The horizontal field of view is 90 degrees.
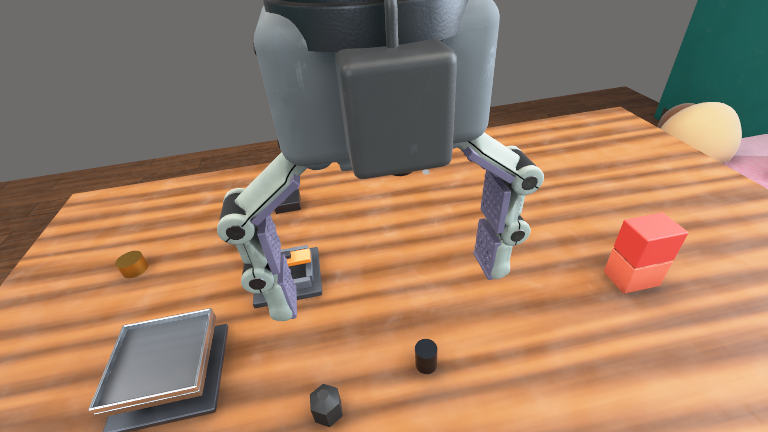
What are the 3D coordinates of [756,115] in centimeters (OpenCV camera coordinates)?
(187.3, -50.5, 194.9)

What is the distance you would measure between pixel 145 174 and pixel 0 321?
2.217 m

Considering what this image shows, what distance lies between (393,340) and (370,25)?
40.2 cm

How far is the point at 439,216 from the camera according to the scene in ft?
2.071

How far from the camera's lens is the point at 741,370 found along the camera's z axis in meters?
0.397

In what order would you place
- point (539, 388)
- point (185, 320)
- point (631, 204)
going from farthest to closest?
point (631, 204)
point (185, 320)
point (539, 388)

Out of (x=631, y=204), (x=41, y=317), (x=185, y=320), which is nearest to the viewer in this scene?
(x=185, y=320)

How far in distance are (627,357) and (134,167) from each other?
289.3cm

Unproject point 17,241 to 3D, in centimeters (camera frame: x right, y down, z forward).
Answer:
(-189.3, 13.2, 200.2)

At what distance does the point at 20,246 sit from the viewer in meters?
1.967

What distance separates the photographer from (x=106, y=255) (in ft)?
2.020

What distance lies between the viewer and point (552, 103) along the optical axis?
9.356 feet

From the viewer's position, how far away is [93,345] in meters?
0.481

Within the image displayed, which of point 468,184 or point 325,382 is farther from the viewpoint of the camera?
point 468,184

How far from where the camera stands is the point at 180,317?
1.482 feet

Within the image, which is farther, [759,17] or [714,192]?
[759,17]

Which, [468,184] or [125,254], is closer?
[125,254]

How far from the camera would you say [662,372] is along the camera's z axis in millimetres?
402

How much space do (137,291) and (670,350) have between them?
2.208 feet

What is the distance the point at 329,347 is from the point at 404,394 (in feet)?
0.342

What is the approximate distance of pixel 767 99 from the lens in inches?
74.34

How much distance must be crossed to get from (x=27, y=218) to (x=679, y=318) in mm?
2897

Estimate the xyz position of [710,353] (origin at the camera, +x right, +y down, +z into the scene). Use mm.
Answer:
(349, 147, 414)
